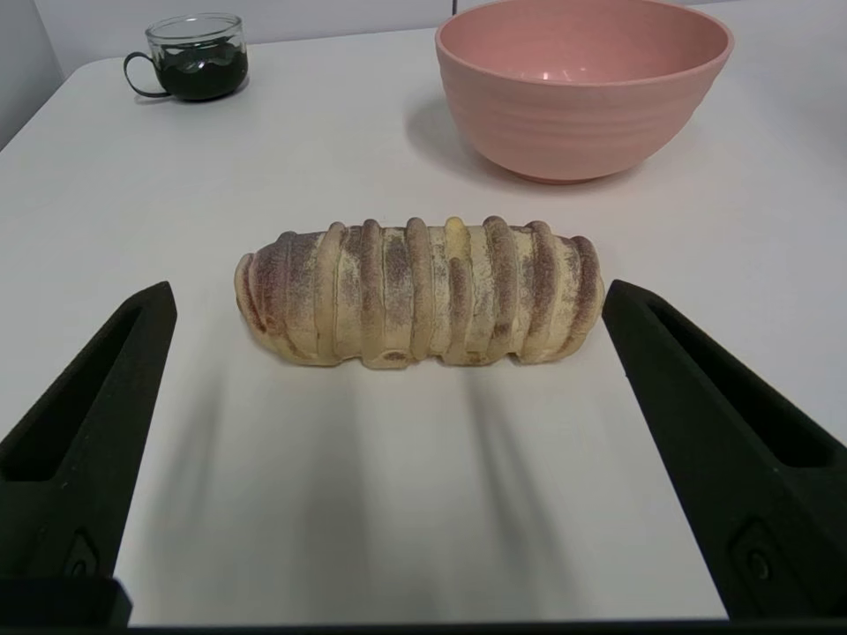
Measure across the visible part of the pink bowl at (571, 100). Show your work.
Real size ~ 13.1 cm
Edges: (445, 91), (707, 91)
Size in pixels = 707 - 445 = 262 px
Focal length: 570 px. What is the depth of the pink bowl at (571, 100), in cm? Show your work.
Distance from the camera = focal length * real size / size in pixels = 570 * 13.1 / 262 = 28.5 cm
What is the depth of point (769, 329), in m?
0.24
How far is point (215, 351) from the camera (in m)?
0.26
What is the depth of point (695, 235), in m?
0.29
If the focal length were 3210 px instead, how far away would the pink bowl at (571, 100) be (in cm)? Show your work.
Distance from the camera = focal length * real size / size in pixels = 3210 * 13.1 / 262 = 160.5 cm
